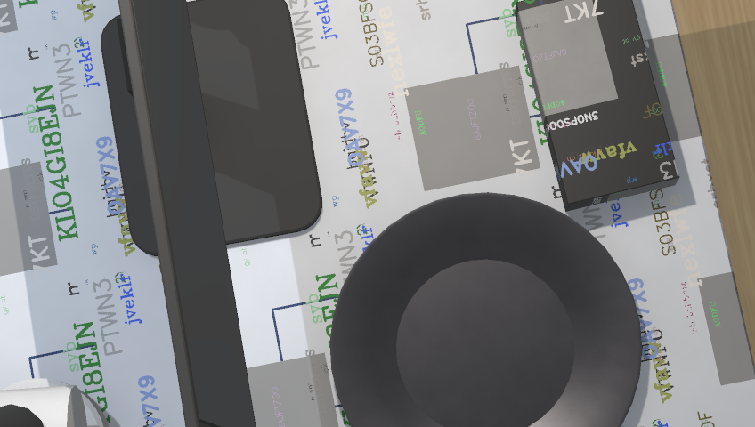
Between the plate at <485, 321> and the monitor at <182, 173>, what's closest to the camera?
the monitor
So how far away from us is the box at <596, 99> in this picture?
1.67 m
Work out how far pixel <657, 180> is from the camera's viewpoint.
1.66 m
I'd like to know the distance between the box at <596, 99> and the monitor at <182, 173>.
0.43 m
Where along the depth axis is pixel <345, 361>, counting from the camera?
1.67 m
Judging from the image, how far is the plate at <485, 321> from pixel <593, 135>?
0.18 m
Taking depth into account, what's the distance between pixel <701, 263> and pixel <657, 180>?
0.09 m
